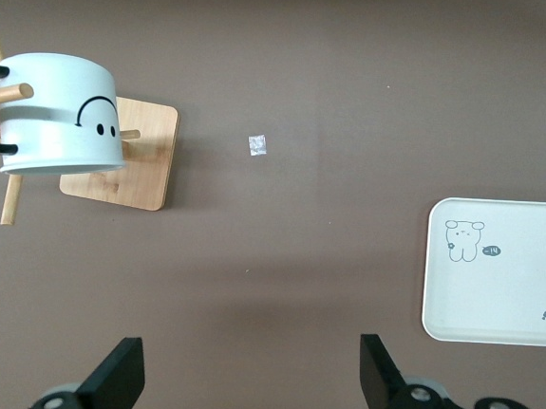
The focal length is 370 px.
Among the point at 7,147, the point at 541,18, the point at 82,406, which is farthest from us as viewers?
the point at 541,18

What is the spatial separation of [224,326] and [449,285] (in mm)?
352

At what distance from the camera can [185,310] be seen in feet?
1.881

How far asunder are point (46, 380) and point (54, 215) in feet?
0.865

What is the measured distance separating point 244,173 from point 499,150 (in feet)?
1.274

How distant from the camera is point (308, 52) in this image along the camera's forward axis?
55.1cm

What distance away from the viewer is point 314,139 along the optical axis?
556mm

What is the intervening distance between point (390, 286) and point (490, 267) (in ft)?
0.506

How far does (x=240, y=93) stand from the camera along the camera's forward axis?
557 millimetres

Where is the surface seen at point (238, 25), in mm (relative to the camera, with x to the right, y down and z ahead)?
(-51, -270, 552)

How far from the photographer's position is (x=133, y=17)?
55.7 cm

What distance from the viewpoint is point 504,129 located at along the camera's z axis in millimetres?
546

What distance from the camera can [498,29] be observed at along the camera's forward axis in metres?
0.540

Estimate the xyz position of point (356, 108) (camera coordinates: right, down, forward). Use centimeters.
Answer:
(12.6, -14.5, 55.3)

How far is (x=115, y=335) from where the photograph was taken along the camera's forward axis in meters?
0.579

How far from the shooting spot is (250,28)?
552mm

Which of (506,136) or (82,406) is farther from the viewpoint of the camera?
(506,136)

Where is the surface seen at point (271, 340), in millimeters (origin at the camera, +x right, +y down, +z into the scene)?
(-3, 211, 571)

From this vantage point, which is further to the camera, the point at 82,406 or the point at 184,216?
the point at 184,216

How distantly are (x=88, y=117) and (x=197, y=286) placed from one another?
13.46 inches

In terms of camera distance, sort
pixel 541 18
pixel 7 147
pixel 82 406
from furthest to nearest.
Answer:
1. pixel 541 18
2. pixel 7 147
3. pixel 82 406

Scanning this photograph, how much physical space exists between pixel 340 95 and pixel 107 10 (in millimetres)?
376
